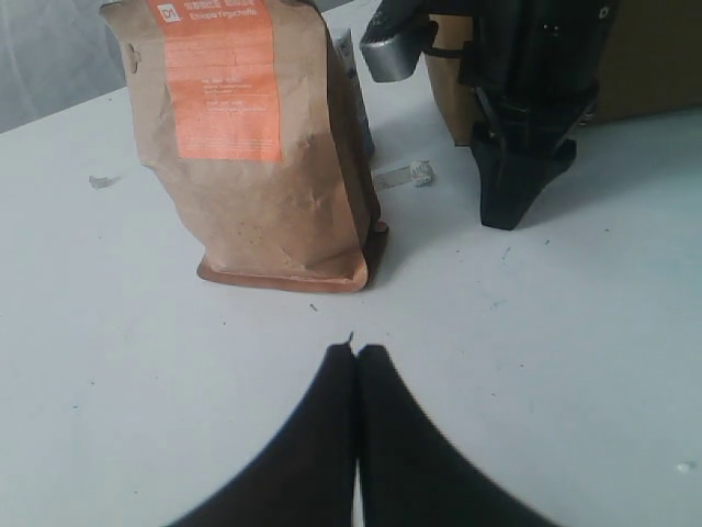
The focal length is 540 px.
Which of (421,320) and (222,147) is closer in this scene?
(222,147)

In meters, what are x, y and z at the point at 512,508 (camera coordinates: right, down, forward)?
(0.019, 0.031, 0.063)

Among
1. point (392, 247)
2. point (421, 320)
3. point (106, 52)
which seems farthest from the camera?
point (106, 52)

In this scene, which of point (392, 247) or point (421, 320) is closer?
point (421, 320)

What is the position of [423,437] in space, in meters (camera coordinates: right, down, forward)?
(0.011, 0.029, 0.081)

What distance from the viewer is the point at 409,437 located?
80 mm

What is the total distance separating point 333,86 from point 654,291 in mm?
197

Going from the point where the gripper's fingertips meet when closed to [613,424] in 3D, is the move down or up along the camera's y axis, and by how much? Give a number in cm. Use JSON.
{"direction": "down", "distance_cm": 4.8}

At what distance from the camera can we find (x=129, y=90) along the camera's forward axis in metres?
0.259

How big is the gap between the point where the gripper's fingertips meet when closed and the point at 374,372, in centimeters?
1.9

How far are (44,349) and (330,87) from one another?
0.246 metres

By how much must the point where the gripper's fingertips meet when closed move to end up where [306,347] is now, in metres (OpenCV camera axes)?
(-0.025, 0.028, 0.180)

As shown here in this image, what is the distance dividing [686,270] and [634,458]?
0.119 meters

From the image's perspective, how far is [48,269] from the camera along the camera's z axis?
15.91 inches

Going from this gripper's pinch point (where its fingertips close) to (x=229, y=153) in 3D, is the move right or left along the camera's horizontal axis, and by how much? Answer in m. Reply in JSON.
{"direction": "left", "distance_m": 0.058}

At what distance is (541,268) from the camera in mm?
313

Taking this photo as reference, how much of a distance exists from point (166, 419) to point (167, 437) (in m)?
0.011

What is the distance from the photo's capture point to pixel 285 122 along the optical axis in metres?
0.245

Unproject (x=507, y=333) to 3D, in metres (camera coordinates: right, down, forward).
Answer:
(0.082, 0.049, 0.282)

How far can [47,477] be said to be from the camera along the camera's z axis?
267 millimetres

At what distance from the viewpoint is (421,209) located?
1.240 feet

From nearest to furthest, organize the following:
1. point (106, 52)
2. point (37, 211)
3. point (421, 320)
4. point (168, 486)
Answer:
point (168, 486) < point (421, 320) < point (37, 211) < point (106, 52)

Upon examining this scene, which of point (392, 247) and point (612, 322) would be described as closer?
point (612, 322)

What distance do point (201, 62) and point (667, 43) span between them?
273 mm

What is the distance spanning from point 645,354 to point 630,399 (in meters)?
0.028

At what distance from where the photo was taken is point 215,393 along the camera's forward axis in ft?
0.940

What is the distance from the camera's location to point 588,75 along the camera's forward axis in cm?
26.5
